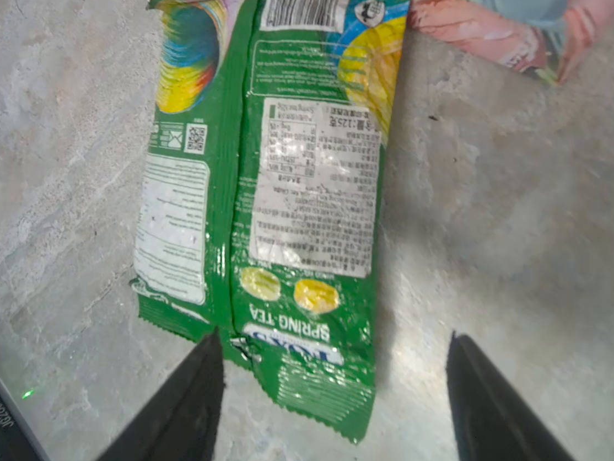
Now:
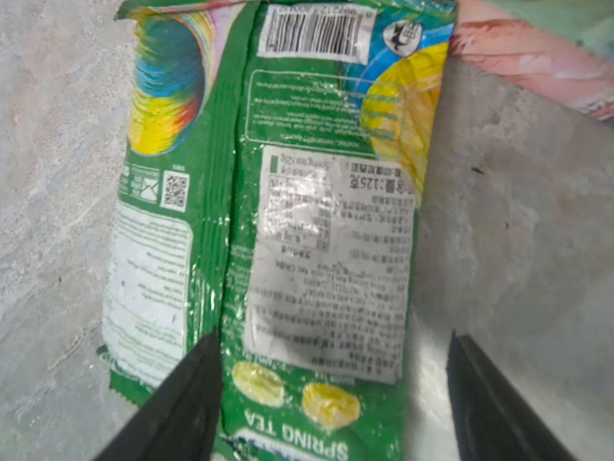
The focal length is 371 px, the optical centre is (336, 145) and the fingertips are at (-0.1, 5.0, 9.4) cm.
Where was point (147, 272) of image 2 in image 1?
[173, 204]
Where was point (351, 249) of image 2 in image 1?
[331, 174]
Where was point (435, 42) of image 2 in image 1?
[396, 16]
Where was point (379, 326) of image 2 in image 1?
[353, 233]
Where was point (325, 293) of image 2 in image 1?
[311, 209]
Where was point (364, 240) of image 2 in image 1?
[340, 166]
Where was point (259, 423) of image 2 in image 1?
[261, 316]
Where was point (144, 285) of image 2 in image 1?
[171, 215]
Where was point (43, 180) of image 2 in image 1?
[81, 150]
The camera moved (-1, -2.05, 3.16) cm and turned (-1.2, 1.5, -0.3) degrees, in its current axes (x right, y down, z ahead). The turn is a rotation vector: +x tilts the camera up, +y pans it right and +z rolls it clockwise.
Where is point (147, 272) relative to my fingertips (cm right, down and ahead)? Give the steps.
Same point in image 1: (173, 204)
Lens distortion: small
With the camera's turn undone = (173, 204) rotated by (1.2, -1.5, 0.3) degrees = (162, 196)
Parallax in y = 196 - 272 = -76 px
Pixels from centre = 196 - 145 = 51 px
Depth = (focal length * move down - pixels from centre * move ahead) / parallax = (371 * (-2.05) - 51 * 3.16) / (-76) = (-760.55 - 161.16) / (-76) = -921.71 / (-76) = 12.1 cm
Right of the camera ~ -6.1 cm
Down from the camera ~ 3.9 cm
Offset = (right, down, depth) - fingertips = (-6.1, 3.9, 12.1) - (-0.1, 5.0, 9.4) = (-6.0, -1.1, 2.7) cm
Between the fingers? no
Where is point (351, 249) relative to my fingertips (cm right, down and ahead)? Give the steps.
Same point in image 1: (331, 174)
Lens distortion: small
With the camera's turn undone = (331, 174) rotated by (1.2, -1.5, 0.3) degrees = (321, 166)
Parallax in y = 166 - 249 = -83 px
Pixels from centre = 166 - 145 = 21 px
Depth = (focal length * move down - pixels from centre * move ahead) / parallax = (371 * (-2.05) - 21 * 3.16) / (-83) = (-760.55 - 66.36) / (-83) = -826.91 / (-83) = 10.0 cm
Right of the camera ~ 0.4 cm
Down from the camera ~ 2.6 cm
Offset = (right, down, depth) - fingertips = (0.4, 2.6, 10.0) - (-0.1, 5.0, 9.4) = (0.5, -2.4, 0.6) cm
Between the fingers? no
